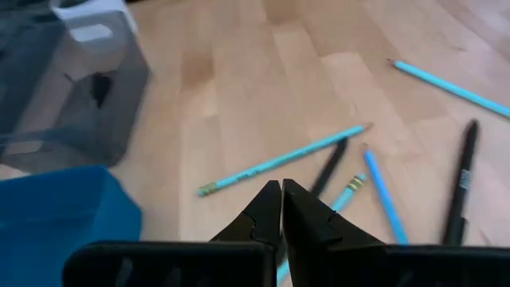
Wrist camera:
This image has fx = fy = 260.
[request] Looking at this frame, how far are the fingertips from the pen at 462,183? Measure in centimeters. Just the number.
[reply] 18.8
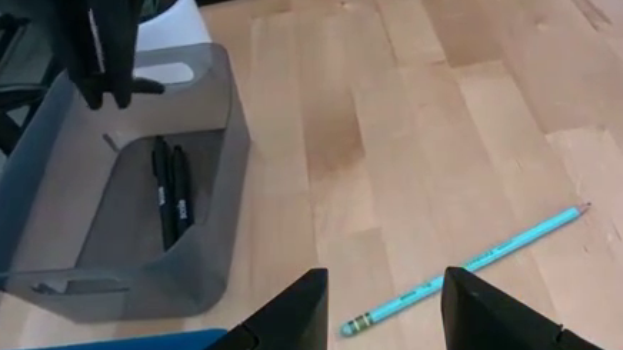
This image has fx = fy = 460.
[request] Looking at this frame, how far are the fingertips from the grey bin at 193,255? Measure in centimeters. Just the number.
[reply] 17.9
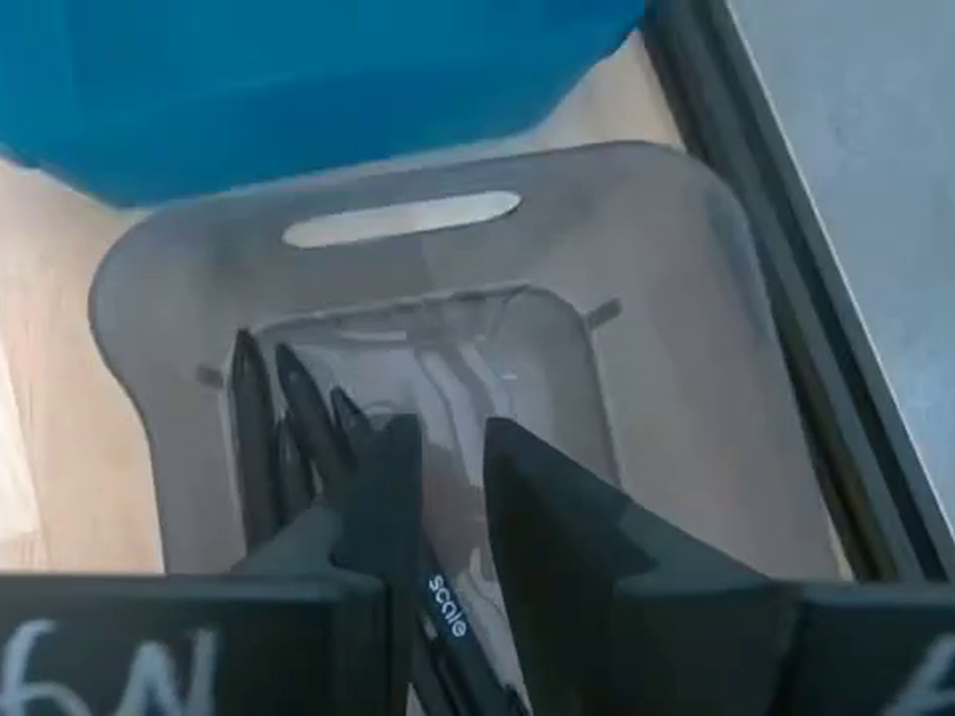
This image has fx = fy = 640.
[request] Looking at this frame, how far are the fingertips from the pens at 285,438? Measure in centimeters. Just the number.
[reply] 9.9
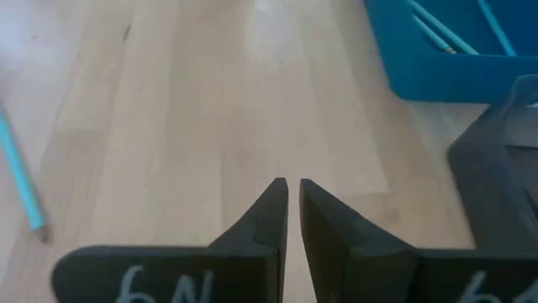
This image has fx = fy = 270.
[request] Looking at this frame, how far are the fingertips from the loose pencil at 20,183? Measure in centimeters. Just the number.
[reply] 21.1
